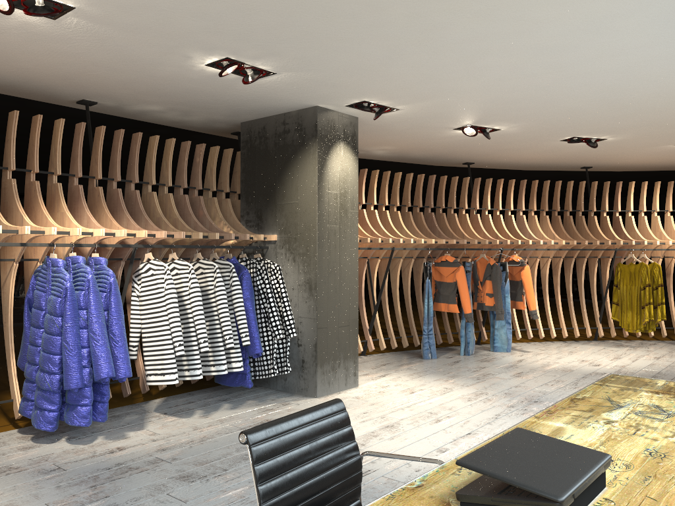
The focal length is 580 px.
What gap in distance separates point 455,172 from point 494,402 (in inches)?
251

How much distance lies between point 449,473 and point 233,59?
136 inches

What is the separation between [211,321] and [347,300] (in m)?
1.42

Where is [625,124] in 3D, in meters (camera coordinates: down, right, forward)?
(-1.29, 3.15, 6.40)

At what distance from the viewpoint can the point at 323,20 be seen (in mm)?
3537

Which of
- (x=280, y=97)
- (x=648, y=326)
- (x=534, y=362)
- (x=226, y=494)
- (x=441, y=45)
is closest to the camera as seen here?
(x=226, y=494)

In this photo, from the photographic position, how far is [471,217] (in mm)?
8947

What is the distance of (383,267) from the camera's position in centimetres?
813

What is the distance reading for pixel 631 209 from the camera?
927cm

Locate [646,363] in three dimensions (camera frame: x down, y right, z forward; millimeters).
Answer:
(1500, 3846, 7278)

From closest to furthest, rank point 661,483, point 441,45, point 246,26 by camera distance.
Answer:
point 661,483 → point 246,26 → point 441,45

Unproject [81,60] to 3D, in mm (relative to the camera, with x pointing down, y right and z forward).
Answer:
(-1336, -1872, 4272)

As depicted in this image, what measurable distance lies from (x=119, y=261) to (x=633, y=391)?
4.33 m

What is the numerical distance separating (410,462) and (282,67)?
297cm

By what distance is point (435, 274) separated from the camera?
801cm

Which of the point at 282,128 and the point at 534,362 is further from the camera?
the point at 534,362

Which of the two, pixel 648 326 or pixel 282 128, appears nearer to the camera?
pixel 282 128

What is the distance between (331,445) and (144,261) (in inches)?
137

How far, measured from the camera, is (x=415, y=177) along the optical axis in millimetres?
11761

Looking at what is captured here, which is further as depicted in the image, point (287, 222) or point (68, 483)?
point (287, 222)

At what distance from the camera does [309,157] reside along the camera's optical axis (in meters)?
5.63

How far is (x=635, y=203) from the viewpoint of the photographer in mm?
15573

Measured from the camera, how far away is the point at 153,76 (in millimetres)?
4667
